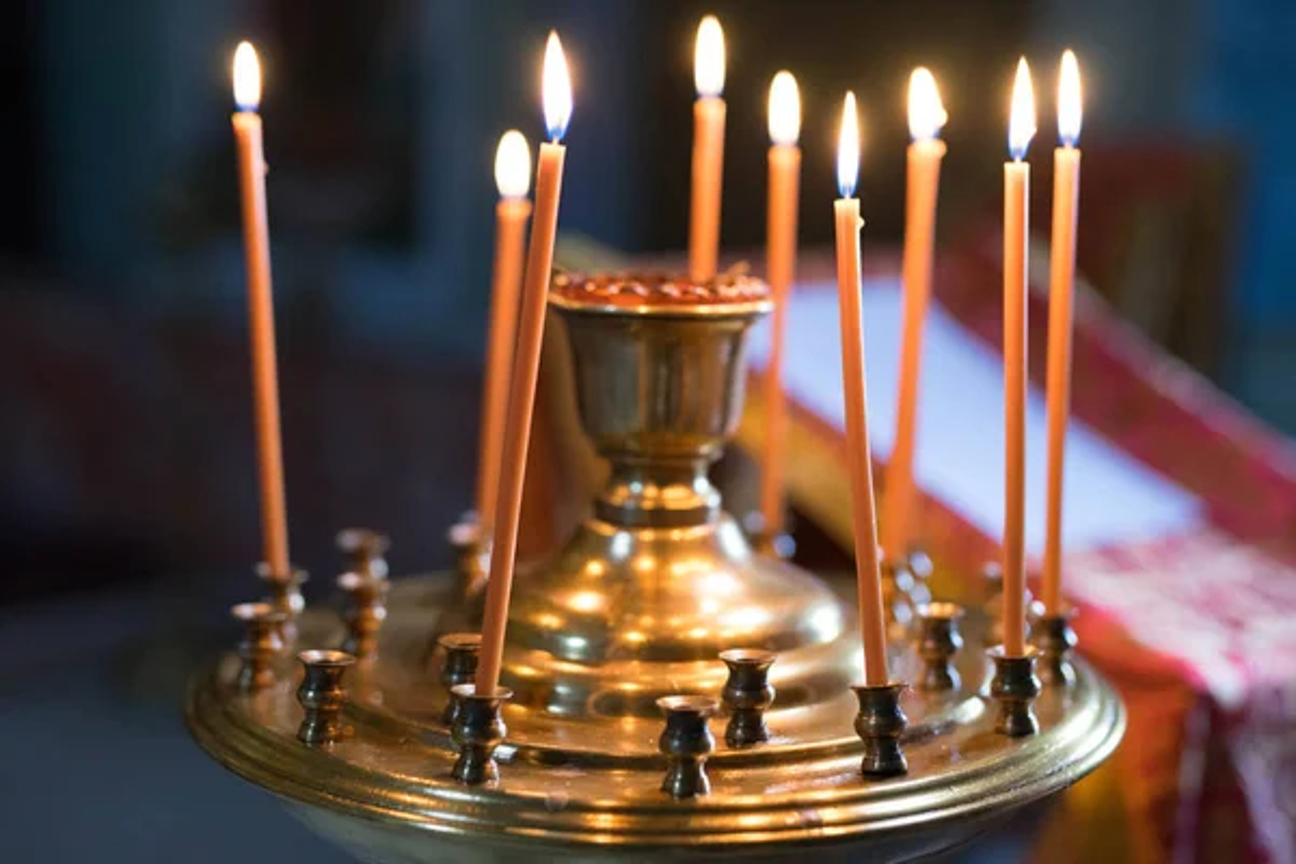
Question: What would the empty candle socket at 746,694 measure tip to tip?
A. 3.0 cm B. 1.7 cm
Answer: A

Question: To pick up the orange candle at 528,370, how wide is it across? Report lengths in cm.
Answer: 0.6 cm

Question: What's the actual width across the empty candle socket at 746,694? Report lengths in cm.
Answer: 1.6 cm

